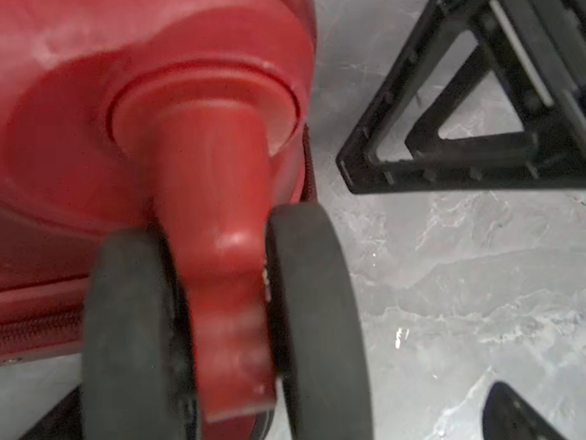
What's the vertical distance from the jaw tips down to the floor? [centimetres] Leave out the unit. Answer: 18.0
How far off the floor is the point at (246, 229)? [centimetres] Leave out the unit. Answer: 21.5
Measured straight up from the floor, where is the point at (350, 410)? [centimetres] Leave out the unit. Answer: 20.8
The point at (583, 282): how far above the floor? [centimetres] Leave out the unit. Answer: 0.0
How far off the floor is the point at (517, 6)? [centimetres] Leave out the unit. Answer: 20.3
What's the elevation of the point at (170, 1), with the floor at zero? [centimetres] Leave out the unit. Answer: 23.1
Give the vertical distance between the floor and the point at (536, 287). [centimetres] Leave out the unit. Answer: 0.0
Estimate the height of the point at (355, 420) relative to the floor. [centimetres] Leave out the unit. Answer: 20.7
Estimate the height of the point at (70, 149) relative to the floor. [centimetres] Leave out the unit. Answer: 20.8
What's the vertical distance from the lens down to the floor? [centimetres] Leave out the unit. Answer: 28.7
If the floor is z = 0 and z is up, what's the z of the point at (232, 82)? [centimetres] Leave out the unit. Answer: 22.2
